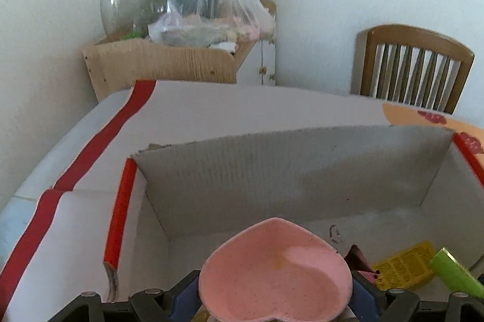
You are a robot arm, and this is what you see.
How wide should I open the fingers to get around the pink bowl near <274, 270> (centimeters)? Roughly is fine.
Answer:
7
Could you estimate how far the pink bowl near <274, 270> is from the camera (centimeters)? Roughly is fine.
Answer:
15
